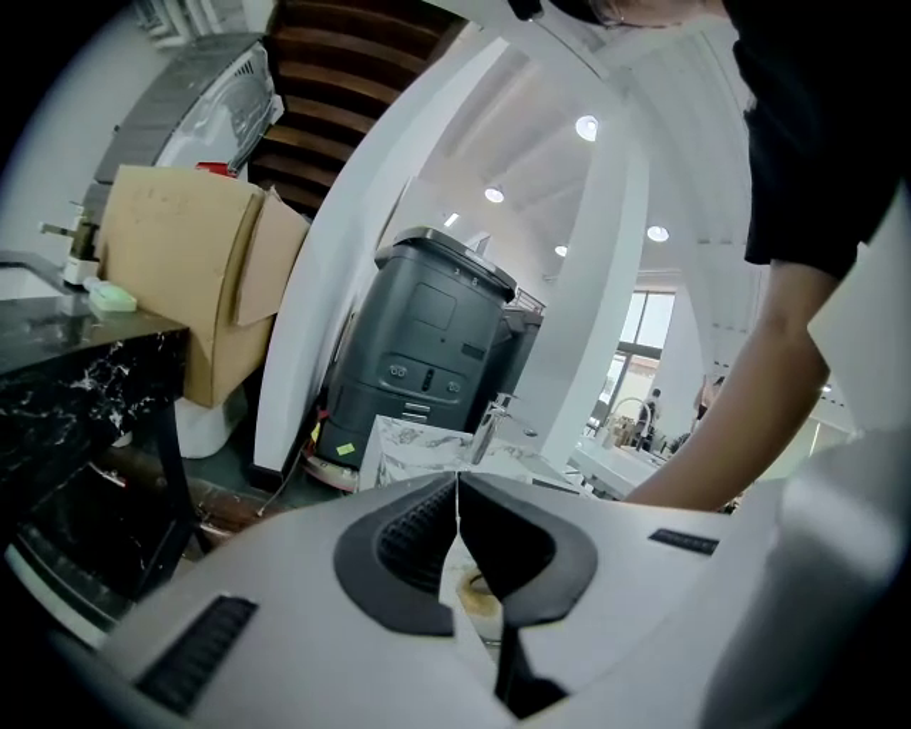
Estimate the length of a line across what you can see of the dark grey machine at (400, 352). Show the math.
Physical size ≈ 55.2 cm
Edge pixels: (348, 334), (482, 382)
Size in pixels = √((482 - 348)² + (382 - 334)²) = 142 px
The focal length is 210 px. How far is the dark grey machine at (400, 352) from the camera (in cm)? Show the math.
Distance = focal length · physical size / size in pixels = 210 · 55.2 / 142 = 81.6 cm
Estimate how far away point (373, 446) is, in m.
0.375
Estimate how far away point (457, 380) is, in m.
0.835
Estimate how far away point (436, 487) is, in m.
0.089
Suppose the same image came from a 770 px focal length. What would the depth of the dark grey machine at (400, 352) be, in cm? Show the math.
Distance = focal length · physical size / size in pixels = 770 · 55.2 / 142 = 299.3 cm
